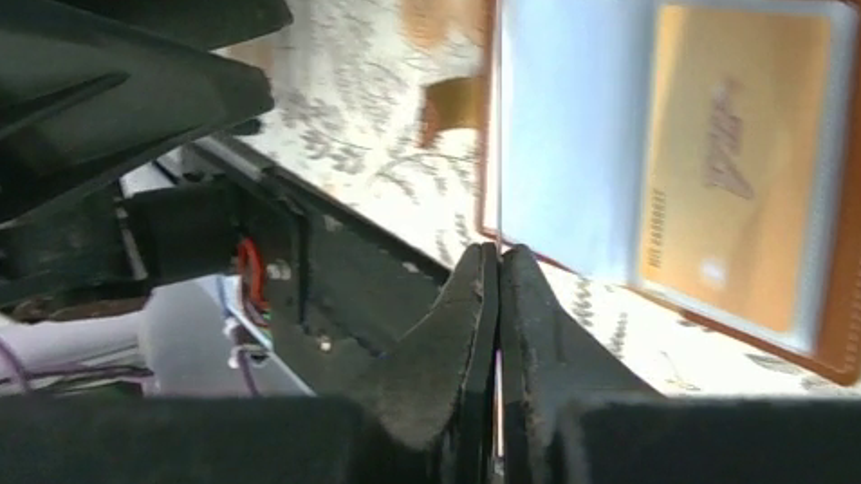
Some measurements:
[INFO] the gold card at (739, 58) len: 86 mm
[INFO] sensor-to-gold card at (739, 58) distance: 212 mm
